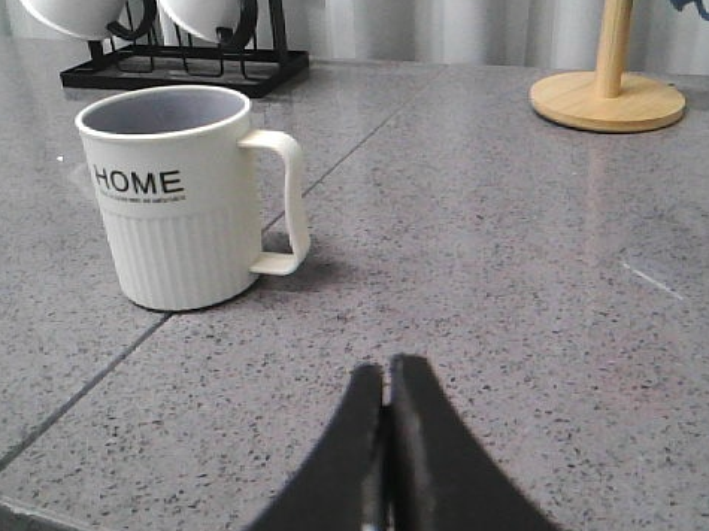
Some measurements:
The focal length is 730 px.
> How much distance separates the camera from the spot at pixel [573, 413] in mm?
299
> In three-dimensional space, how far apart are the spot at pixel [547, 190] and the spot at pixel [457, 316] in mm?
164
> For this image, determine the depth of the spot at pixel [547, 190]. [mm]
487
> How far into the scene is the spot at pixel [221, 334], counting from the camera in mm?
362
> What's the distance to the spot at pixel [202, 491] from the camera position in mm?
278
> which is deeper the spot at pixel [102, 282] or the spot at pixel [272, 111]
spot at pixel [272, 111]
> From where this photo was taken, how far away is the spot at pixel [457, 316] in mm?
364
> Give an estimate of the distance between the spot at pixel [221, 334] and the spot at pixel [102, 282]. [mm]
92
